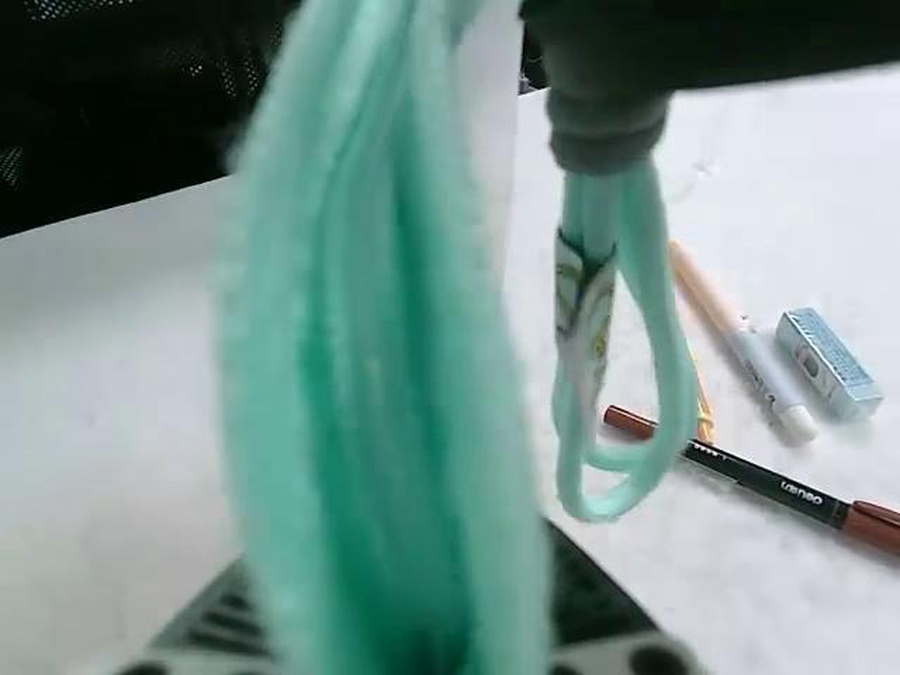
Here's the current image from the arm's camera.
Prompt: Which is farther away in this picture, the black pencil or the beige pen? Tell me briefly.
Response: The farther one is the beige pen.

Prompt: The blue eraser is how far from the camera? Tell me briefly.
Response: That's 29.3 cm.

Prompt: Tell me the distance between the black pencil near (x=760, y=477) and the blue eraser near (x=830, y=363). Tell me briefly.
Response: I get 7.5 cm.

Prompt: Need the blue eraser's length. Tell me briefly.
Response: It comes to about 6.1 cm.

